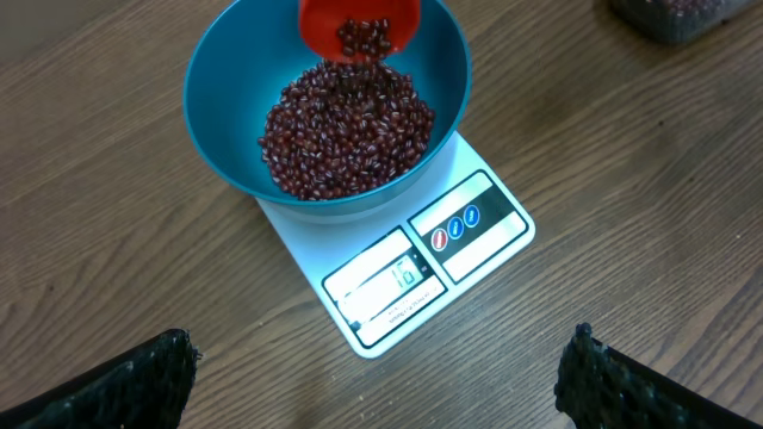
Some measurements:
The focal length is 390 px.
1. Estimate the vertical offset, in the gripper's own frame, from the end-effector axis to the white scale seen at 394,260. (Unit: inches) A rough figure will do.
Down 3 inches
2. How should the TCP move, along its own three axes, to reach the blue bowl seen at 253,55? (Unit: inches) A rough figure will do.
Left 4 inches; up 2 inches; forward 9 inches
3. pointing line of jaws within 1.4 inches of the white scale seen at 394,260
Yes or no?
No
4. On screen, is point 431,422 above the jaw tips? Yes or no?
No
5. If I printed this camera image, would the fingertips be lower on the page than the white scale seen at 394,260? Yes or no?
Yes
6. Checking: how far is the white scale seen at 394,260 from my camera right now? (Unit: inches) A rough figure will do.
10 inches
